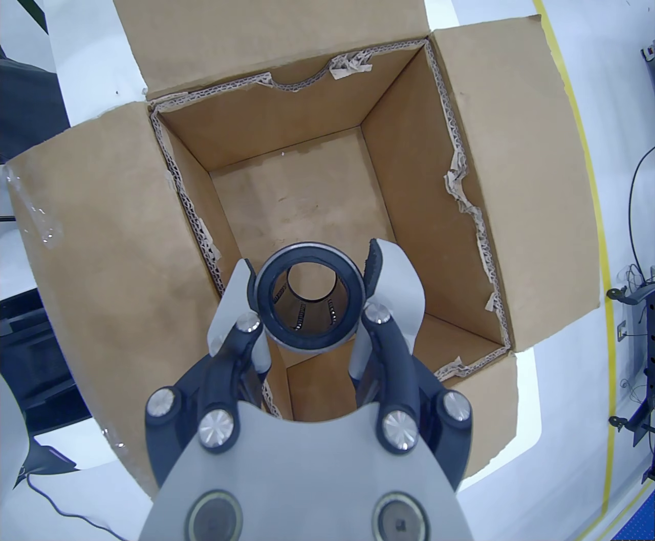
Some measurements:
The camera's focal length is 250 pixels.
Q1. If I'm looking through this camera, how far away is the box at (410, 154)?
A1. 264mm

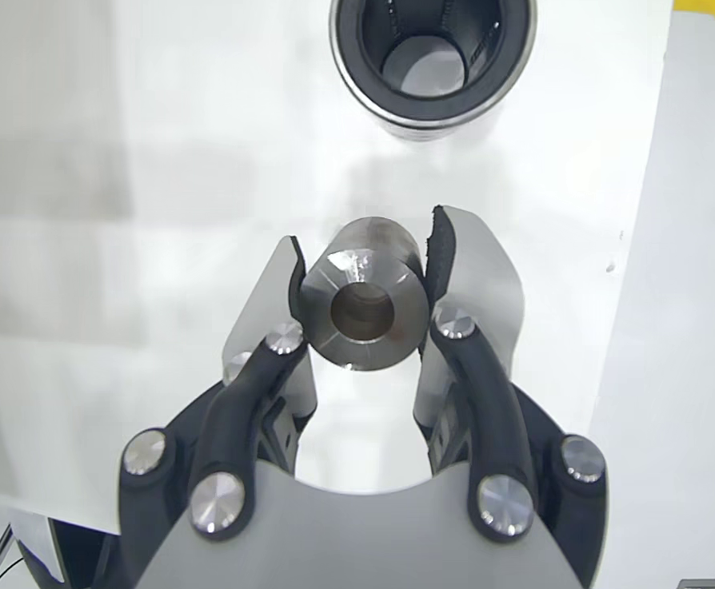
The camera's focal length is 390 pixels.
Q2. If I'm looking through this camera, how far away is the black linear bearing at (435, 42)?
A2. 140mm

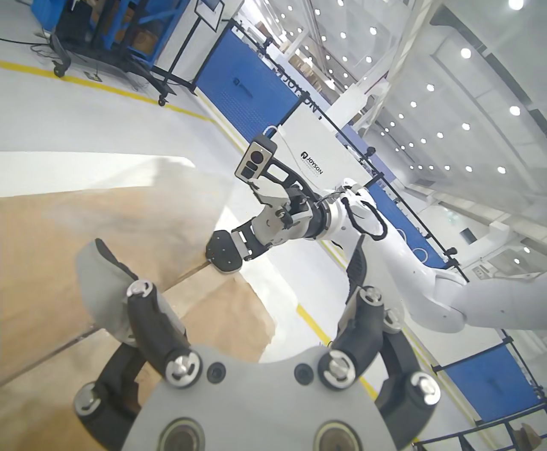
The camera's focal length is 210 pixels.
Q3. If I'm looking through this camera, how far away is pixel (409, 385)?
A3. 63mm

